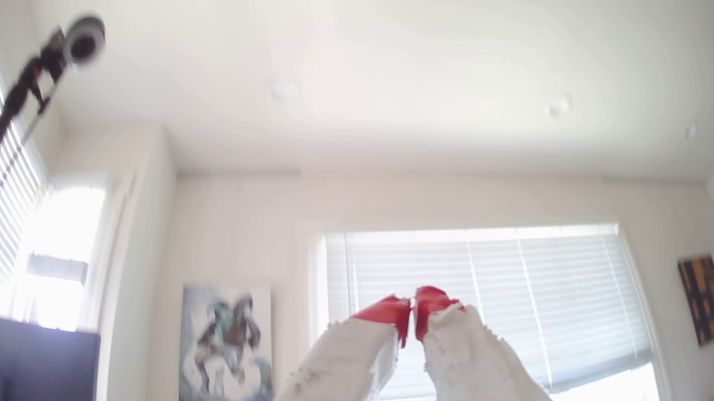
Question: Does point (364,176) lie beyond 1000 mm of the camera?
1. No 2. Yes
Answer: 2

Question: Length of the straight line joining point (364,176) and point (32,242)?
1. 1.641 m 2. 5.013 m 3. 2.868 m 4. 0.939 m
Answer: 1

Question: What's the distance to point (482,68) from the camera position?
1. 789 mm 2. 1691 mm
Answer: 2

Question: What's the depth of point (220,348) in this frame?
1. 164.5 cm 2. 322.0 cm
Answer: 1

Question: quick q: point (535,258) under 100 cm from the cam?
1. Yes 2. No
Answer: 2

